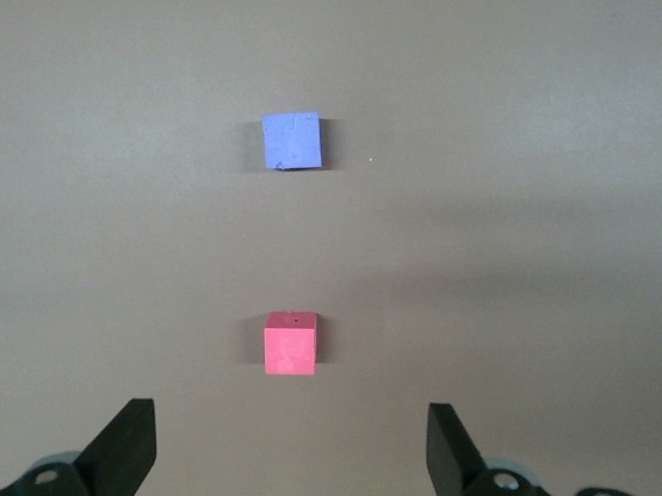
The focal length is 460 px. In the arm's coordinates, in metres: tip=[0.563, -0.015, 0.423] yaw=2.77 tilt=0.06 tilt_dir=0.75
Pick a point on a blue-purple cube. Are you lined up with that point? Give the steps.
Blue-purple cube: pixel (291, 132)
Where the gripper would land: (321, 255)
Offset right in the picture: about -0.028 m
Offset up in the picture: about 0.145 m
Picture right, in the arm's axes = (cos(yaw), sin(yaw)) = (cos(2.77), sin(2.77)) = (-0.932, 0.363)
Picture up, in the arm's axes = (-sin(yaw), cos(yaw)) = (-0.363, -0.932)
Move = offset right * picture right + offset up * picture up = -0.028 * (-0.932, 0.363) + 0.145 * (-0.363, -0.932) = (-0.027, -0.145) m
Target = tip + move = (0.563, -0.015) + (-0.027, -0.145) = (0.536, -0.160) m
Length of the move = sqrt((-0.027)^2 + (-0.145)^2) = 0.147 m
Lined up (within 0.02 m)? 0.147 >= 0.02, so no
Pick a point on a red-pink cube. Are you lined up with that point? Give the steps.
Red-pink cube: pixel (289, 332)
Where the gripper would land: (321, 255)
Offset right in the picture: about -0.039 m
Offset up in the picture: about -0.084 m
Picture right, in the arm's axes = (cos(yaw), sin(yaw)) = (cos(2.77), sin(2.77)) = (-0.932, 0.363)
Picture up, in the arm's axes = (-sin(yaw), cos(yaw)) = (-0.363, -0.932)
Move = offset right * picture right + offset up * picture up = -0.039 * (-0.932, 0.363) + (-0.084) * (-0.363, -0.932) = (0.067, 0.064) m
Target = tip + move = (0.563, -0.015) + (0.067, 0.064) = (0.630, 0.049) m
Length of the move = sqrt(0.067^2 + 0.064^2) = 0.093 m
Lined up (within 0.02 m)? 0.093 >= 0.02, so no
